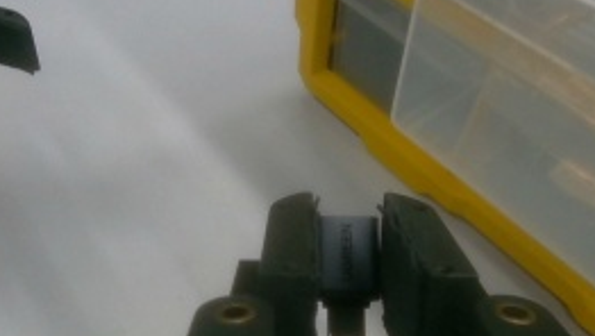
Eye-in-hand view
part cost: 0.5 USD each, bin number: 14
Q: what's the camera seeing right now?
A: A dark two-fingered gripper is holding a small grey piece over a pale surface, with a clear plastic and yellow-edged case at the right.
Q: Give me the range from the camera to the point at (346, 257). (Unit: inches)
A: 3.4
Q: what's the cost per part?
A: Each part costs 0.5 USD.
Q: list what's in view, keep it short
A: gripper fingers, small grey piece, clear and yellow case, dark object at top left, pale surface
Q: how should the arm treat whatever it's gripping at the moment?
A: Keep a steady, moderate grip so the small grey piece doesn't slip or twist.
